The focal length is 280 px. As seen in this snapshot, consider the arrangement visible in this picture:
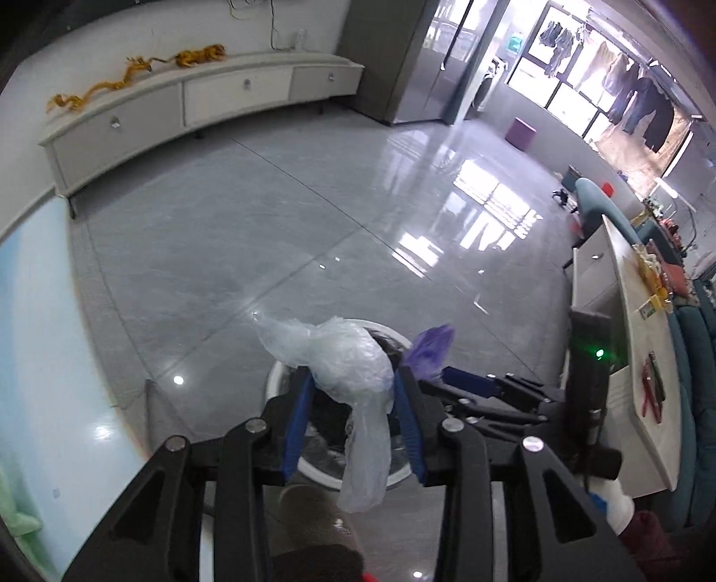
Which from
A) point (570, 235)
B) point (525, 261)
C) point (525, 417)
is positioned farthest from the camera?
point (570, 235)

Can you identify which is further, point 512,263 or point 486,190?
point 486,190

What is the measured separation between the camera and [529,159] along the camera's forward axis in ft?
8.212

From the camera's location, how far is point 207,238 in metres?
0.748

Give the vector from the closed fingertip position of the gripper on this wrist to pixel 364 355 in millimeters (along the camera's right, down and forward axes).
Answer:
(5, -12, -17)

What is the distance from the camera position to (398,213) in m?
1.037

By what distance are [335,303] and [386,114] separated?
1490mm

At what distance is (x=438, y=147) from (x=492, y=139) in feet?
4.661

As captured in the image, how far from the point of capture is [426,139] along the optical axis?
1.641 meters

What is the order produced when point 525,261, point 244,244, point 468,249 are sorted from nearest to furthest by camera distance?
point 244,244 → point 468,249 → point 525,261

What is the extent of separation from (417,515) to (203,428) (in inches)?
20.74

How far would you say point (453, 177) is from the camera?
139.4 cm

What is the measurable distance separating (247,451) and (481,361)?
0.829 meters

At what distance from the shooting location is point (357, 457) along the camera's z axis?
0.110m

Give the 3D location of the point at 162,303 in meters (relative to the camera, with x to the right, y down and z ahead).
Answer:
(-0.511, 0.004, 0.604)

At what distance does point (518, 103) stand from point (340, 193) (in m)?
3.338

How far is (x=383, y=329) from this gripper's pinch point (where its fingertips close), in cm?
29.6

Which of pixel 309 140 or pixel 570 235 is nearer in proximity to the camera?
pixel 309 140

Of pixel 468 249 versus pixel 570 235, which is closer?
pixel 468 249

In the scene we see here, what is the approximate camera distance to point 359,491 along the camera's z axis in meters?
0.105

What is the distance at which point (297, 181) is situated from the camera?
1000 millimetres

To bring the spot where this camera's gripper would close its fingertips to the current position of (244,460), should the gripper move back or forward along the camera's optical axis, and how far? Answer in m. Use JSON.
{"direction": "back", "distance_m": 0.069}

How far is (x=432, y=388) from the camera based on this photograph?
0.198m

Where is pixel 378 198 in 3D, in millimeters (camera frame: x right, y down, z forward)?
(100, -418, 1060)

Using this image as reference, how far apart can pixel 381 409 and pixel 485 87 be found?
3574 millimetres

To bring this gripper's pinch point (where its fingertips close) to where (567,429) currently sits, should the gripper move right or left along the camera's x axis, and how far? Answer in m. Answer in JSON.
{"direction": "right", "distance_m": 0.132}

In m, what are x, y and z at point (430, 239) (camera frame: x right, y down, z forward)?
(0.292, -0.239, 1.003)
